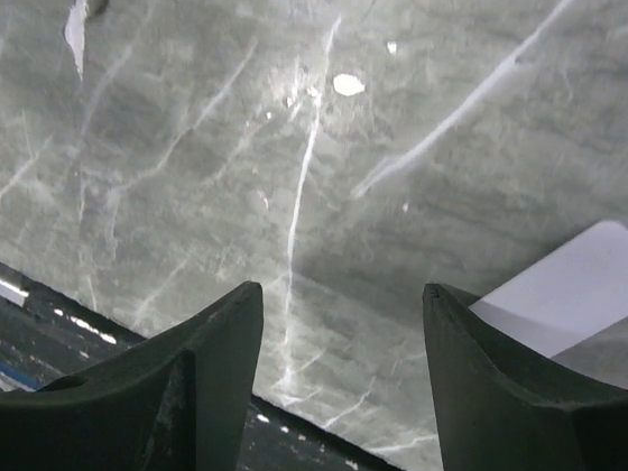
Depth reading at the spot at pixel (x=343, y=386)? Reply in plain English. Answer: Roughly 7.2 in from the viewpoint.
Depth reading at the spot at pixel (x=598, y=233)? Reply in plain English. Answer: Roughly 4.8 in from the viewpoint.
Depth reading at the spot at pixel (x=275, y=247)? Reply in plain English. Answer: Roughly 6.5 in from the viewpoint.
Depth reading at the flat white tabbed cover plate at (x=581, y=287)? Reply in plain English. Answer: Roughly 5.1 in from the viewpoint.
